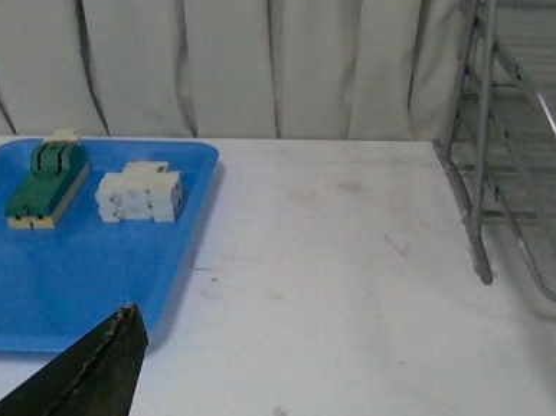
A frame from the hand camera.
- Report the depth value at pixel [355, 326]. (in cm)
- Pixel [355, 326] sits about 47 cm away.
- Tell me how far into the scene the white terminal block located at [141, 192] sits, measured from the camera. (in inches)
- About 23 in from the camera.
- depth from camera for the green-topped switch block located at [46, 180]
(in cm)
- I'd estimate 62 cm.
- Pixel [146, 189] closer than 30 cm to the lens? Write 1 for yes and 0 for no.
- 0
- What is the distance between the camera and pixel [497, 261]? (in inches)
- Depth: 21 in.
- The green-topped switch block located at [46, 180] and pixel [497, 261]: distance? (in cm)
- The distance is about 47 cm.
